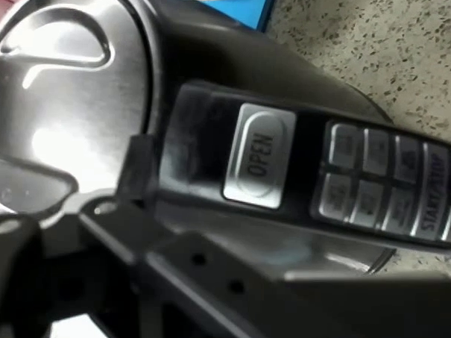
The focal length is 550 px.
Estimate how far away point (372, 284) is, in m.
0.096
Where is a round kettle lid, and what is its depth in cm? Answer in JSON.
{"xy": [54, 110], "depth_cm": 19.4}
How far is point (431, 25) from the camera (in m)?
0.373
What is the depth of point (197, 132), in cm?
16.4
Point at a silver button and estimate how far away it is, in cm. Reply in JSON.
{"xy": [259, 158], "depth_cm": 16.1}
